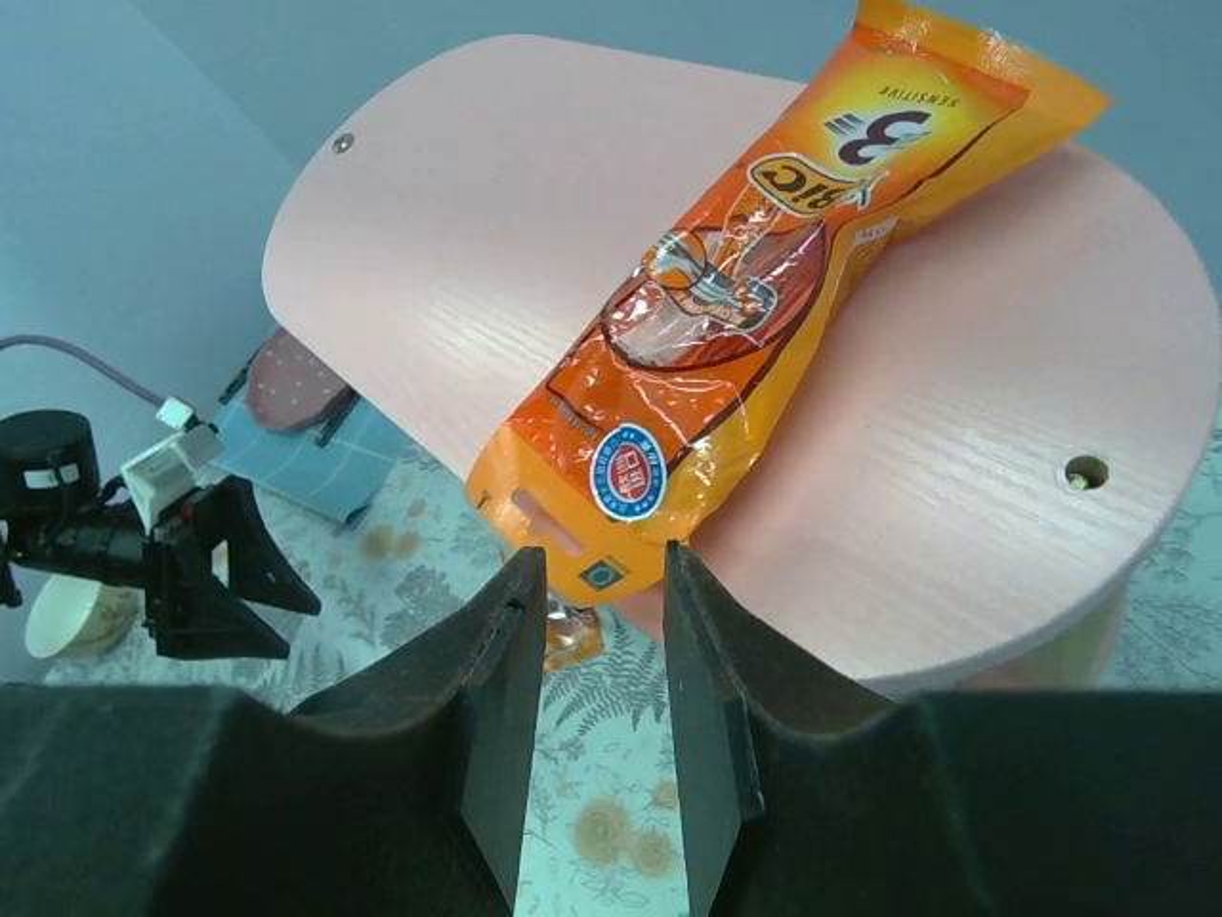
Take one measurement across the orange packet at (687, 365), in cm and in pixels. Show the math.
Real size ≈ 18.8 cm
Edges: (515, 547), (998, 37)
Size in the image = √((998 − 515)² + (547 − 37)²) = 702 px
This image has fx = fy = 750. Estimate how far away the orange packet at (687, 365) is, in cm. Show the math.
Depth = focal length × real size / size in the image = 750 × 18.8 / 702 = 20.1 cm
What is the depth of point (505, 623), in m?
0.100
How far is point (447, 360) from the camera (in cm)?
27.1
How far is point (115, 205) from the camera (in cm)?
84.1
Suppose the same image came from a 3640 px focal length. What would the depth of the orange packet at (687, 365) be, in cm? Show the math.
Depth = focal length × real size / size in the image = 3640 × 18.8 / 702 = 97.5 cm
